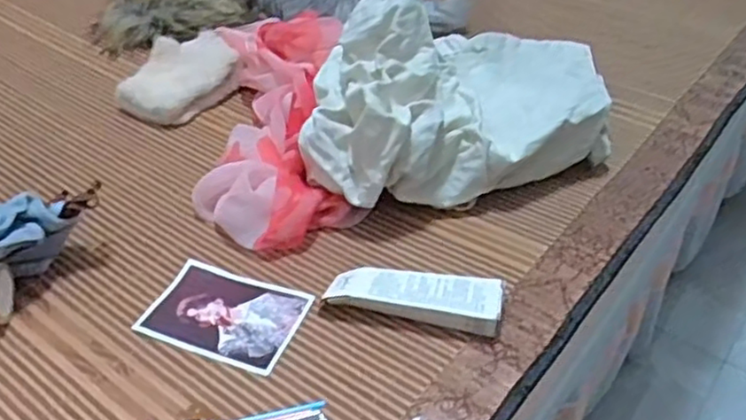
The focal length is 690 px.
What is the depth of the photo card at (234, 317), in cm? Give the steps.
Opposite edges: (132, 329), (313, 297)
True size: about 13.0 cm
Size in the image = sqrt((313 - 132)^2 + (329 - 297)^2) = 184 px
Depth = focal length * true size / size in the image = 690 * 13.0 / 184 = 48.8 cm
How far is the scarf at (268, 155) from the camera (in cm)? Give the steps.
Opposite edges: (271, 18), (271, 252)
True size: about 22.3 cm
Size in the image = 252 - 18 = 234 px
Depth = focal length * true size / size in the image = 690 * 22.3 / 234 = 65.8 cm
